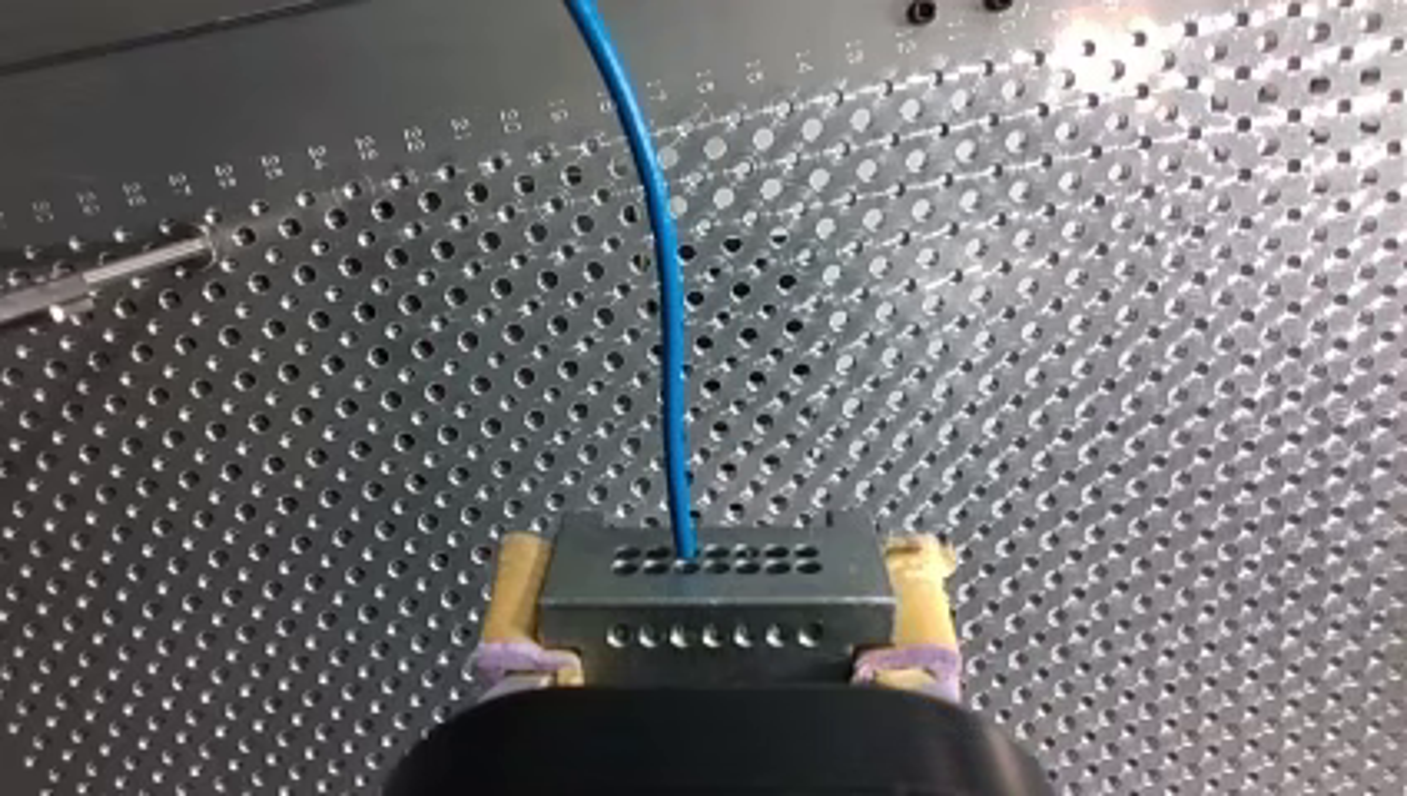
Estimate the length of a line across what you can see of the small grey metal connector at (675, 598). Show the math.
Actual span ≈ 4.0 cm
Opposite edges: (532, 598), (890, 598)
Span in the image = 890 - 532 = 358 px
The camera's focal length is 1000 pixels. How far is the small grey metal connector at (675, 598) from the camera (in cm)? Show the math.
Depth = focal length * actual span / span in the image = 1000 * 4.0 / 358 = 11.2 cm
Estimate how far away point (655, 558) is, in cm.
11.9
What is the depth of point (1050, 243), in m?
0.42
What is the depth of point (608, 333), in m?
0.43
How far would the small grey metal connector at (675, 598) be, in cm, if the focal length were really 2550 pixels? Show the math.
Depth = focal length * actual span / span in the image = 2550 * 4.0 / 358 = 28.5 cm
